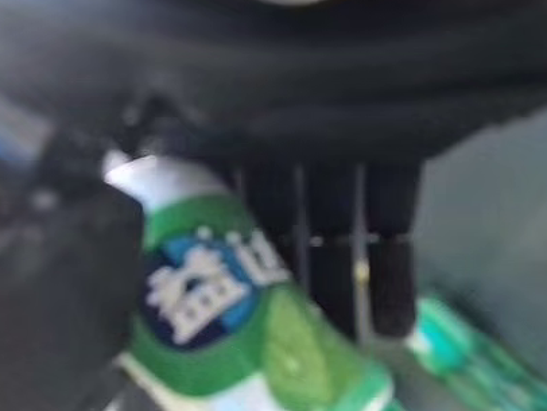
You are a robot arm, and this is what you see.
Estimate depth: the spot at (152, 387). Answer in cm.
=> 8.1
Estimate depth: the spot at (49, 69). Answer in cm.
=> 5.8
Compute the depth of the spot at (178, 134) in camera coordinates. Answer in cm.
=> 7.8
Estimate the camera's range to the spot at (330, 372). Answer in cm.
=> 7.7
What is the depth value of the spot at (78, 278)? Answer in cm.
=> 6.5
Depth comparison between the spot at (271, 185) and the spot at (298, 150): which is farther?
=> spot at (271, 185)
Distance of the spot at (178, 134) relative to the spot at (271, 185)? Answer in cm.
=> 3.3
